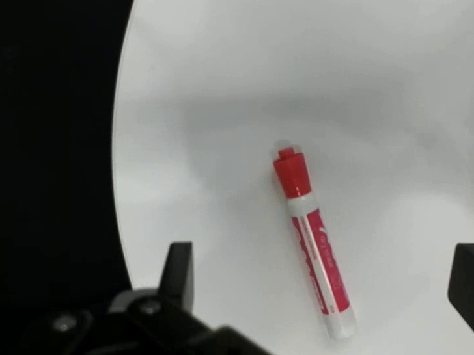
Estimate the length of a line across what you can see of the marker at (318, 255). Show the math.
Real span: about 12.2 cm
Opposite edges: (284, 148), (345, 337)
Span in the image = sqrt((345 - 284)^2 + (337 - 148)^2) = 199 px
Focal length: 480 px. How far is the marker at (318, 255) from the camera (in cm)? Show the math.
Distance = focal length * real span / span in the image = 480 * 12.2 / 199 = 29.4 cm
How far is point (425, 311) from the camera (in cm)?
29.4
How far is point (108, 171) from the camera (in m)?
0.59
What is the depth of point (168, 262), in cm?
14.1
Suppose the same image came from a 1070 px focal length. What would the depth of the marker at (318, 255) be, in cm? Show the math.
Distance = focal length * real span / span in the image = 1070 * 12.2 / 199 = 65.6 cm
